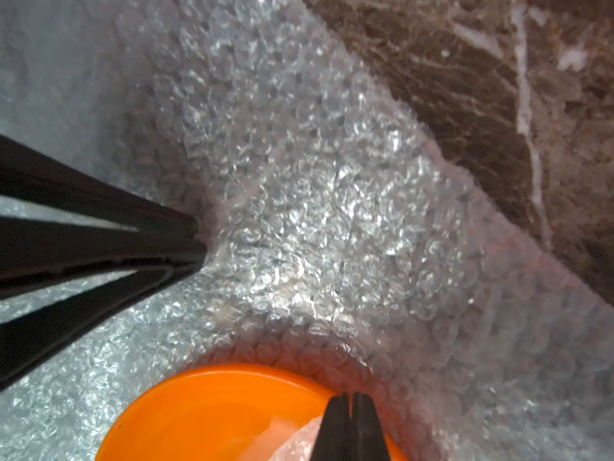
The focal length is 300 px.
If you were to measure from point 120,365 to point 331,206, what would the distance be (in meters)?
0.122

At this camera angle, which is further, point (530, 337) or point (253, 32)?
point (253, 32)

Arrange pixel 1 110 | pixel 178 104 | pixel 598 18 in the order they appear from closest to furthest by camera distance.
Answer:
pixel 598 18, pixel 178 104, pixel 1 110

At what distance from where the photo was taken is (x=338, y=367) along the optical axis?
0.120 metres

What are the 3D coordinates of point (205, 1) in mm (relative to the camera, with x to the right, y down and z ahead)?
(-39, -85, 129)

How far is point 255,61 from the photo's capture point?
124 millimetres

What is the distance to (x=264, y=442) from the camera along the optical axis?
0.408 feet

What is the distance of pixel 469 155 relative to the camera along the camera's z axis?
10.2 centimetres

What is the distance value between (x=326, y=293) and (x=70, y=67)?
0.476 feet

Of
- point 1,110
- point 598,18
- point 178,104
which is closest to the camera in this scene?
point 598,18

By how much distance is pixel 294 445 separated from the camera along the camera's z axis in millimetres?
117

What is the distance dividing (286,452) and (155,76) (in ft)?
0.505

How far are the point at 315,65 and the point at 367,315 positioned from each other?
92mm

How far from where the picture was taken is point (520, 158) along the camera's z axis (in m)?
0.097

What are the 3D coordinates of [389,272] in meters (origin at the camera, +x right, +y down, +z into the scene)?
(0.033, 0.016, 0.112)

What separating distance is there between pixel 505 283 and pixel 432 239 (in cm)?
3.0

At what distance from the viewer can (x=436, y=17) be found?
10.4 cm

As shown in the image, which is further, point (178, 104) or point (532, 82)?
point (178, 104)

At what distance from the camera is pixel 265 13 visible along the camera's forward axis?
0.400 feet

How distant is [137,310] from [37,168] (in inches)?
2.84

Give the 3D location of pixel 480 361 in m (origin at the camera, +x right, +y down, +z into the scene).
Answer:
(0.066, 0.046, 0.104)

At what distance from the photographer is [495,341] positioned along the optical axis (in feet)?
0.335

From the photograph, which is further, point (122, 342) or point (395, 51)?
point (122, 342)
